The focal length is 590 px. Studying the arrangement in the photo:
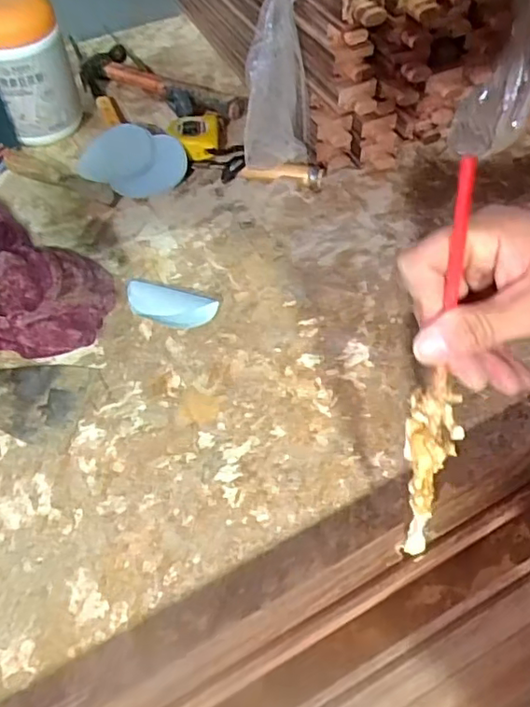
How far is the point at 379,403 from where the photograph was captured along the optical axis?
1.690ft

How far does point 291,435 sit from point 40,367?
0.24m

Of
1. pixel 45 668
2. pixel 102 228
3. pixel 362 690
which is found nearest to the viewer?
pixel 362 690

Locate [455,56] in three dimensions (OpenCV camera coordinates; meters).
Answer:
(0.193, -0.301, 0.596)

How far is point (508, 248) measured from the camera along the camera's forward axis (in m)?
0.29

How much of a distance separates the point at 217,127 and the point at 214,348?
324mm

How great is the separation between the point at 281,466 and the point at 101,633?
0.590 ft

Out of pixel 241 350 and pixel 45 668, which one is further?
pixel 241 350

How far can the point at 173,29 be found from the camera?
937 mm

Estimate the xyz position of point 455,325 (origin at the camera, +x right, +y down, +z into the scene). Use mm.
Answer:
(99, -15, 307)

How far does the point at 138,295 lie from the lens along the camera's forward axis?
583mm

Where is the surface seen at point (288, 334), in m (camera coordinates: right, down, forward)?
(0.023, -0.018, 0.563)

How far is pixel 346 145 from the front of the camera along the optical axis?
0.68m

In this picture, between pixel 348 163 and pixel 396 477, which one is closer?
pixel 396 477

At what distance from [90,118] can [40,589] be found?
60.7 cm

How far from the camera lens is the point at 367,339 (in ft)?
1.83

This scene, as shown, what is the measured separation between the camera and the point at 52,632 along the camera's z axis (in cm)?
41.2

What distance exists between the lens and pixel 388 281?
60.0cm

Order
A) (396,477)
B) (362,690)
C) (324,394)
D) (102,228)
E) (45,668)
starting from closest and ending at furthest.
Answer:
(362,690) → (45,668) → (396,477) → (324,394) → (102,228)

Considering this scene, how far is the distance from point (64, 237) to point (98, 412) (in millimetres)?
243

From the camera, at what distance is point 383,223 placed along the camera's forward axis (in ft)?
2.11

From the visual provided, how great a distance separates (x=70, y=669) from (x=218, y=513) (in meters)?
0.15

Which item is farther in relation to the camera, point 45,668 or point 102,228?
point 102,228
